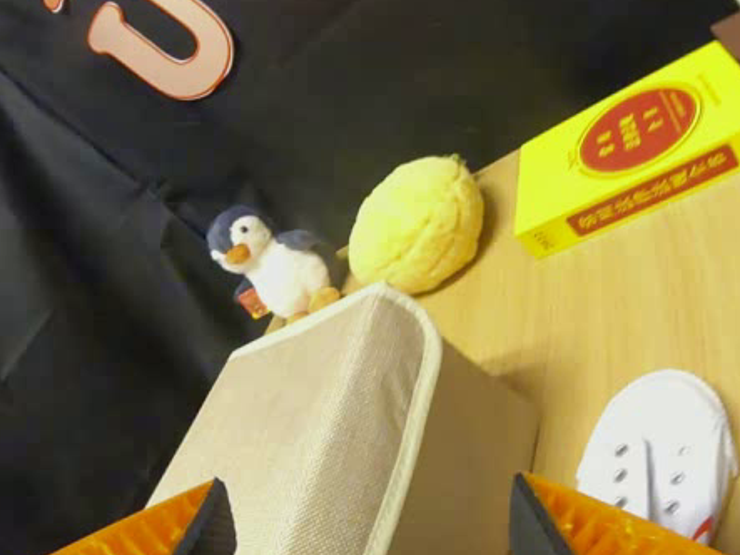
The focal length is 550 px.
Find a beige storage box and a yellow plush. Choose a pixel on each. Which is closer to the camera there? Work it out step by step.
Beige storage box: at (366, 440), depth ≈ 24.9 cm
Yellow plush: at (418, 219), depth ≈ 55.8 cm
Depths: 24.9 < 55.8
Closer to the camera: beige storage box
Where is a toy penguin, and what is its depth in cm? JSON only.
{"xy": [284, 261], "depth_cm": 76.2}
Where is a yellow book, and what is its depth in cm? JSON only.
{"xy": [685, 127], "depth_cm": 40.2}
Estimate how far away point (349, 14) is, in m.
0.700
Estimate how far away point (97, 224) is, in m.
1.079
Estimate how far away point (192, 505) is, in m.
0.119
